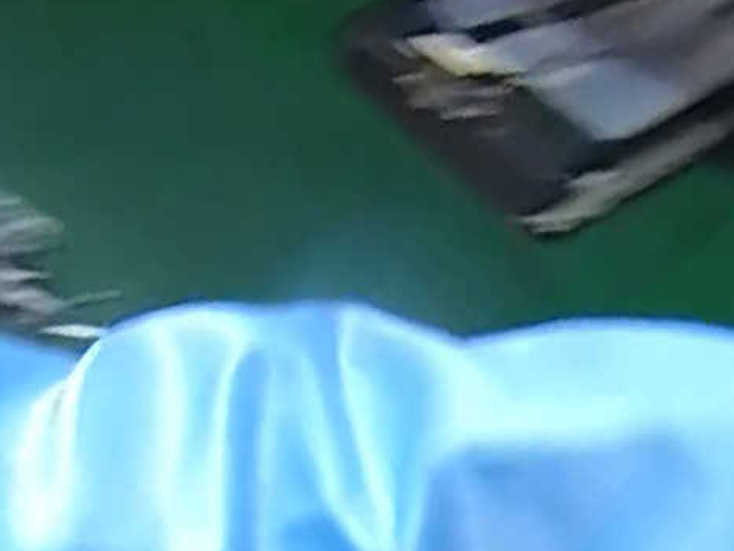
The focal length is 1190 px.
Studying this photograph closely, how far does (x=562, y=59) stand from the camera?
1.800ft

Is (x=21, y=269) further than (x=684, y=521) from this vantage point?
Yes

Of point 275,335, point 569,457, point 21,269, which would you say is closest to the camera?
point 569,457

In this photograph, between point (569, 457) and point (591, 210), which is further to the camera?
point (591, 210)

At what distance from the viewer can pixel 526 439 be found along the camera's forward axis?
0.209 meters

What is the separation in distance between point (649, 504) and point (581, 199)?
29.8cm

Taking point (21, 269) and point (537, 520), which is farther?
point (21, 269)

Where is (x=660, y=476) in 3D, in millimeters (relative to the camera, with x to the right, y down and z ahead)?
(52, 36, 209)

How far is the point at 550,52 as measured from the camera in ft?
1.816

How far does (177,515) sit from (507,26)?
0.402 metres

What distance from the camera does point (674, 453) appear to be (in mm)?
208

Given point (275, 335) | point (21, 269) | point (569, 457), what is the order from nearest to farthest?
point (569, 457), point (275, 335), point (21, 269)

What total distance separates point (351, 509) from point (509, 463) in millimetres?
30

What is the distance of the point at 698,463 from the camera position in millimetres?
208

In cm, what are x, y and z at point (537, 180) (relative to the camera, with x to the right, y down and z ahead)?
(7.0, -3.9, 48.5)

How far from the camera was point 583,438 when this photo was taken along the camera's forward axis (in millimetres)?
209

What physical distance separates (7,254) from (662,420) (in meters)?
0.329

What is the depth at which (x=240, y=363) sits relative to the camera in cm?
22.9

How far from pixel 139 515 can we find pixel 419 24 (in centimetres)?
40.9

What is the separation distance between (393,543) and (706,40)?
0.415m

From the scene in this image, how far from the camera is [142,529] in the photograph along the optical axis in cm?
20.2

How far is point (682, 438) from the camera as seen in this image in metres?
0.208

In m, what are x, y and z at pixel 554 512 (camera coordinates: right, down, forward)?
(0.033, 0.042, 0.208)
